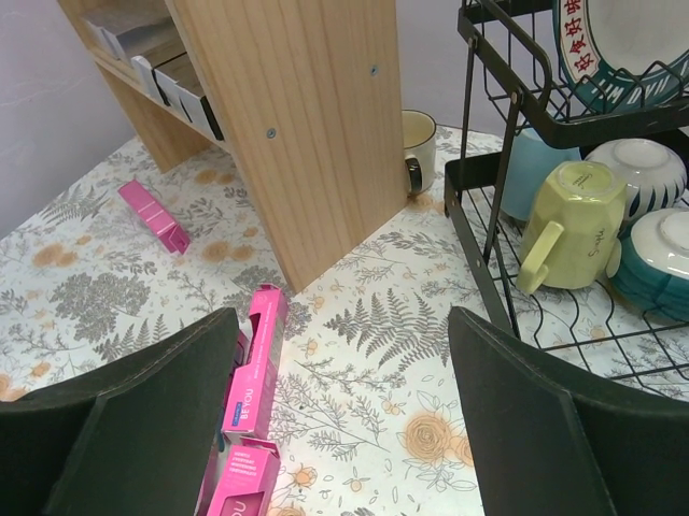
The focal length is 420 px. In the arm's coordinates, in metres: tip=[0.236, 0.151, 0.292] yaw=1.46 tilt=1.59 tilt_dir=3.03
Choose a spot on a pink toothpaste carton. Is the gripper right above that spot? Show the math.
Pink toothpaste carton: pixel (250, 403)
Going straight down, the gripper lands at: (398, 497)
Gap right in the image ~ -0.130 m
Gap up in the image ~ 0.075 m
Image right, in the arm's axes = (cos(yaw), sin(yaw)) = (cos(1.46), sin(1.46)) = (0.111, 0.994)
Image up, in the arm's axes = (-sin(yaw), cos(yaw)) = (-0.994, 0.111)
Move = gap right * image right + gap up * image up = -0.130 * (0.111, 0.994) + 0.075 * (-0.994, 0.111) = (-0.089, -0.121) m
Target = tip + move = (0.236, 0.151) + (-0.089, -0.121) = (0.147, 0.030) m
Length of the move = sqrt((-0.089)**2 + (-0.121)**2) = 0.150 m
Lined up (within 0.02 m)? 0.150 >= 0.02, so no
